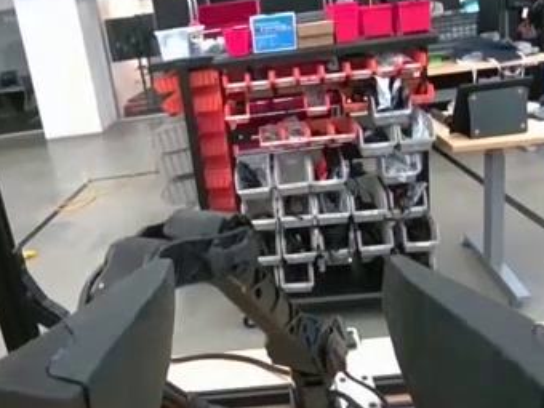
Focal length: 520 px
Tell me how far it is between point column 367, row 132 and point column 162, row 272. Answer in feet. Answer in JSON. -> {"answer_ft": 7.2}
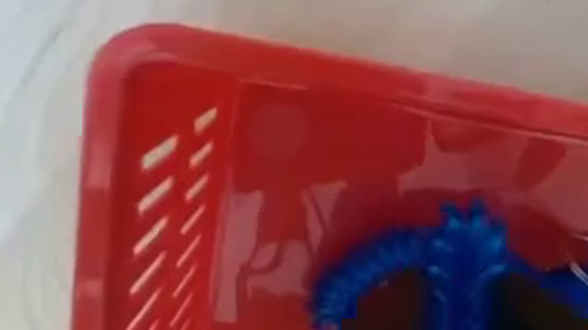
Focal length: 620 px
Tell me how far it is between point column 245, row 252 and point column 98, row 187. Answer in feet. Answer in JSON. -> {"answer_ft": 0.2}
